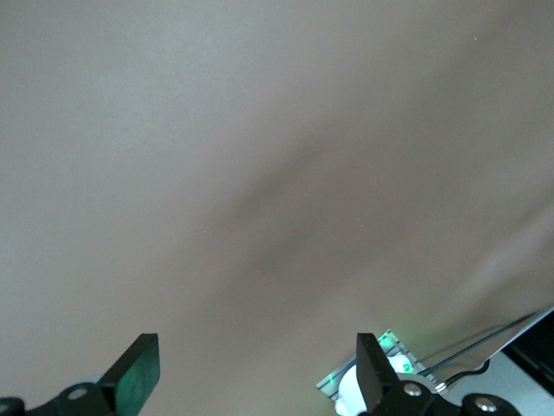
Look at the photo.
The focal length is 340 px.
[INFO] the green light at 407,367 distance from viewpoint: 68.5 centimetres.
[INFO] the point at 364,182 depth value: 57.1 centimetres.
[INFO] the point at 114,314 vs the point at 40,163 depth delta: 9.0 centimetres.
[INFO] est. distance the point at 364,182 to the green light at 407,367: 40.5 centimetres.
[INFO] further back: the point at 342,347 or the point at 360,360: The point at 342,347.
[INFO] the point at 460,34 z-depth: 52.4 centimetres.
